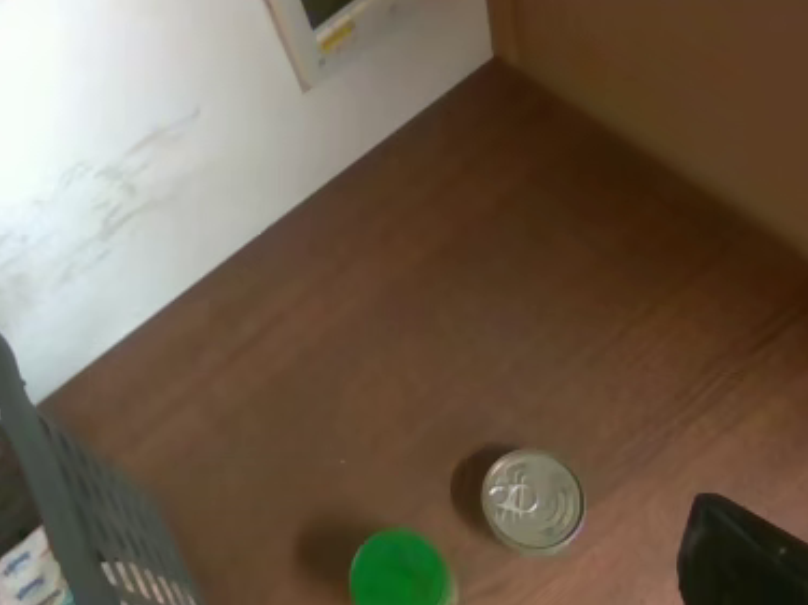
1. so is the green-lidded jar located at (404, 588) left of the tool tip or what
No
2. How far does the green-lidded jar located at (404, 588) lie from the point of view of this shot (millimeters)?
471 millimeters
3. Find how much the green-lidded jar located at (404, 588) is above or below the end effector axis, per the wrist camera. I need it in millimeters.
318 millimeters down
